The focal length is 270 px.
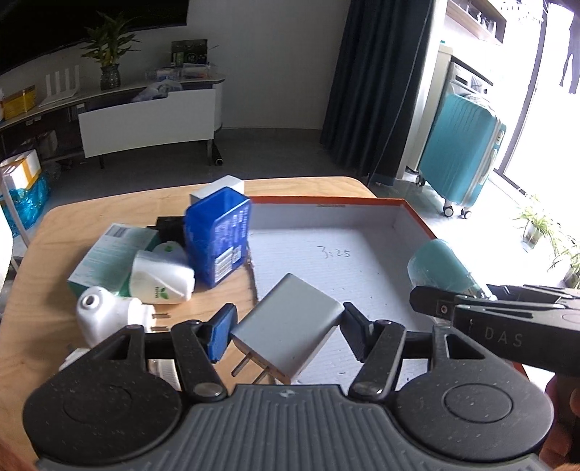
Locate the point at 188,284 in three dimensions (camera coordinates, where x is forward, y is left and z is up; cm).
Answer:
(22.3, 8.7, -3.2)

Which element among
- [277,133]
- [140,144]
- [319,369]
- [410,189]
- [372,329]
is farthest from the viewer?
[277,133]

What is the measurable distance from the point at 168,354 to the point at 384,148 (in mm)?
1208

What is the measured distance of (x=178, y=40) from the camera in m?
0.989

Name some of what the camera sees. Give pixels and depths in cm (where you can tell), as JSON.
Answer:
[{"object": "blue tin", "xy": [217, 238], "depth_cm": 22.0}, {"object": "charger", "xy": [286, 327], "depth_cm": 12.2}, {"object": "counter", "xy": [46, 235]}, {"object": "white bottle", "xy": [162, 276], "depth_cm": 21.1}, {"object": "green carton", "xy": [108, 255], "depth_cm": 22.8}, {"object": "white plug", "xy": [104, 313], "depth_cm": 16.1}]

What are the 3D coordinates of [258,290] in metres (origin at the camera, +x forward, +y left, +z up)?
(0.263, 0.029, -0.041)

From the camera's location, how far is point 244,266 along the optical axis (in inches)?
11.33

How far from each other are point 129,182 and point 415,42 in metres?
1.400

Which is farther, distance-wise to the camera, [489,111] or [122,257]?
[489,111]

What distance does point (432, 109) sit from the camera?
1.288m

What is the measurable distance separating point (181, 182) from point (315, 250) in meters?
0.982

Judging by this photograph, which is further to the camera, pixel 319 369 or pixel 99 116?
pixel 99 116

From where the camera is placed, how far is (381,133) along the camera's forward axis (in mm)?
1112

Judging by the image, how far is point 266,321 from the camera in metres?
0.124

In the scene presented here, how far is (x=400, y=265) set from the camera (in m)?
0.316

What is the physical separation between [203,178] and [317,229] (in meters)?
0.948

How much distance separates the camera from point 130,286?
20.0cm

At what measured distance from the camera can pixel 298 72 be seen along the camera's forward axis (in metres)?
1.316
